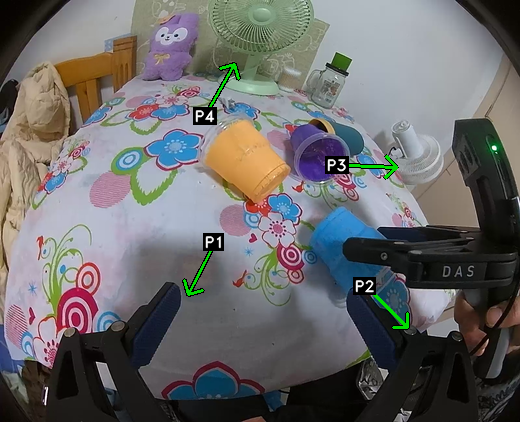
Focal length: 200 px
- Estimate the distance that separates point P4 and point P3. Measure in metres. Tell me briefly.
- Point P4 and point P3 sit about 0.743 meters from each other.
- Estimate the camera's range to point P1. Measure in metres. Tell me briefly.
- Point P1 lies at roughly 0.150 meters from the camera.
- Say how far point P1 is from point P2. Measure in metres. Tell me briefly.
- The distance of point P1 from point P2 is about 0.152 meters.
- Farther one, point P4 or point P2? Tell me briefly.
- For point P4 versus point P2, the deeper object is point P4.
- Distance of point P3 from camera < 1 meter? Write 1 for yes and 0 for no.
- 1
